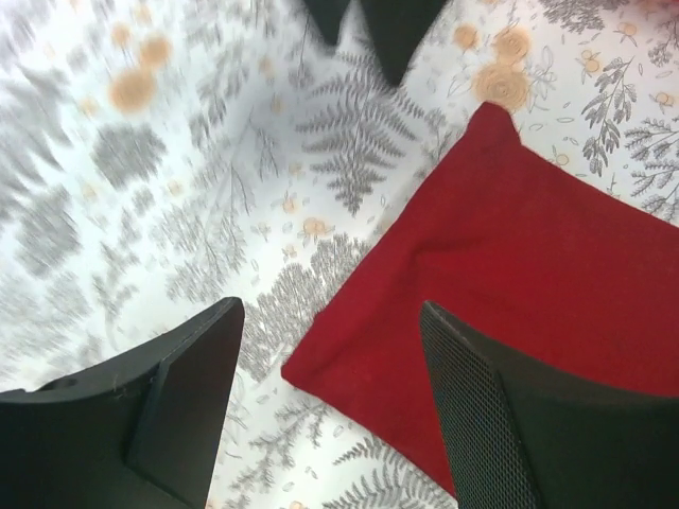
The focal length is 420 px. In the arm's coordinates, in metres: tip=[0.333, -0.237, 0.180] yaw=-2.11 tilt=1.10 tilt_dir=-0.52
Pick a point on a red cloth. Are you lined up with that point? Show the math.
Red cloth: pixel (557, 269)
Going straight down, the gripper lands at: (337, 330)
Gap right in the image ≈ 0.160 m
Gap up in the image ≈ 0.044 m
Image right, in the arm's axes = (cos(yaw), sin(yaw)) = (cos(-2.11), sin(-2.11)) = (-0.513, -0.858)
Image up, in the arm's axes = (-sin(yaw), cos(yaw)) = (0.858, -0.513)
Move = gap right × image right + gap up × image up = 0.160 × (-0.513, -0.858) + 0.044 × (0.858, -0.513) = (-0.044, -0.160) m
Target = tip + move = (0.333, -0.237) + (-0.044, -0.160) = (0.289, -0.397) m
Length of the move = √((-0.044)² + (-0.160)²) = 0.166 m
Lined up (within 0.02 m)? 0.166 ≥ 0.02, so no
